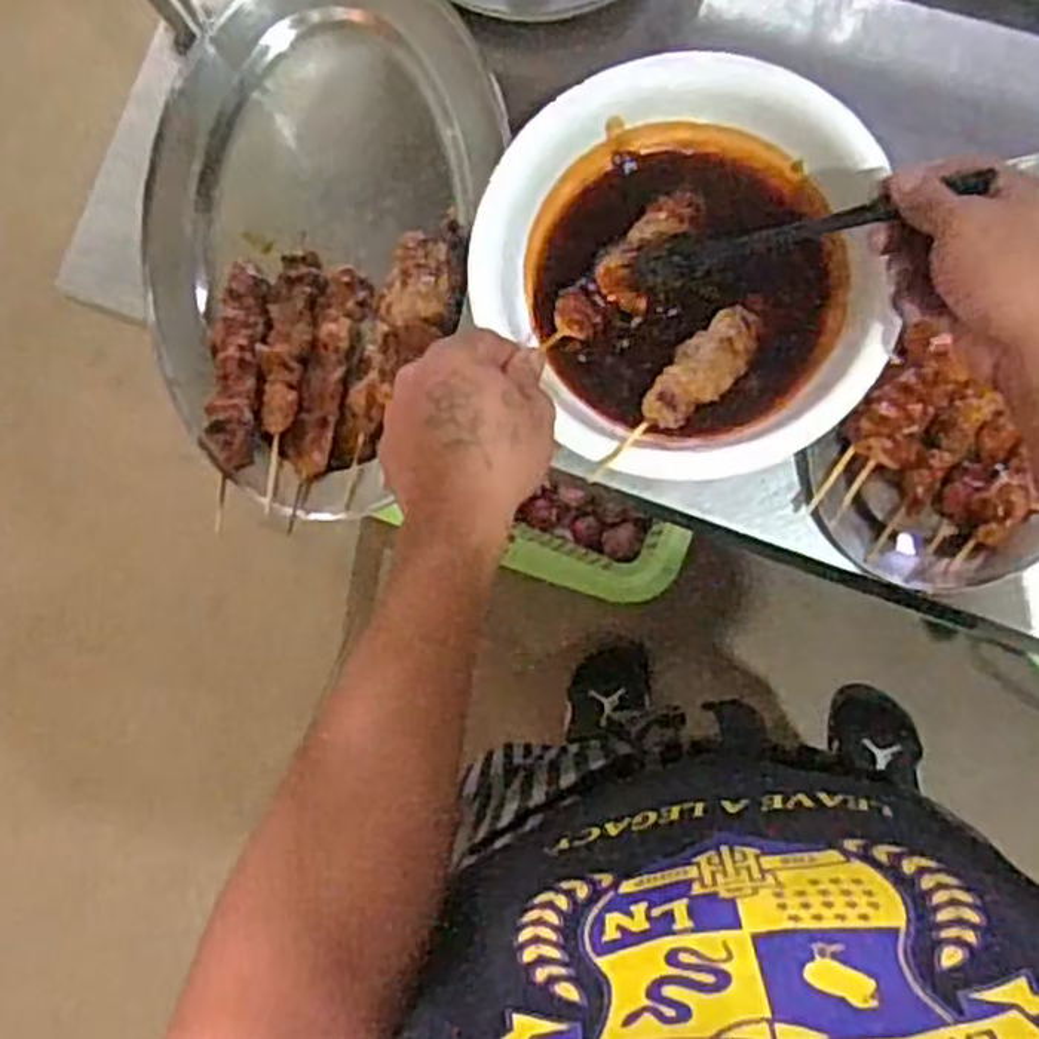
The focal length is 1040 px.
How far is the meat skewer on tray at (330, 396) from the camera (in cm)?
69.2
